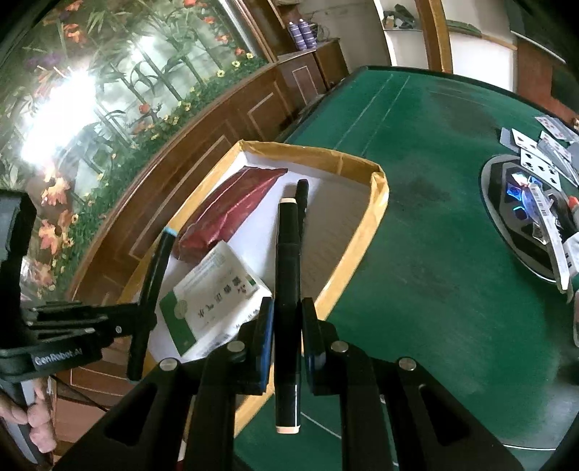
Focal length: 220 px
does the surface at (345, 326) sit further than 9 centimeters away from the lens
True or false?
true
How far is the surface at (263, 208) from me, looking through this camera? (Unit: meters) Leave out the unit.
0.268
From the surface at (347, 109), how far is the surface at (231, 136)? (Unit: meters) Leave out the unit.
0.778
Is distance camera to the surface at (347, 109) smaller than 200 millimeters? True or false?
false
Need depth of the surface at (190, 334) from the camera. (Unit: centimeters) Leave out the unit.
17.1
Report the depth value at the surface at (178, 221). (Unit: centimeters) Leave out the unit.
27.4
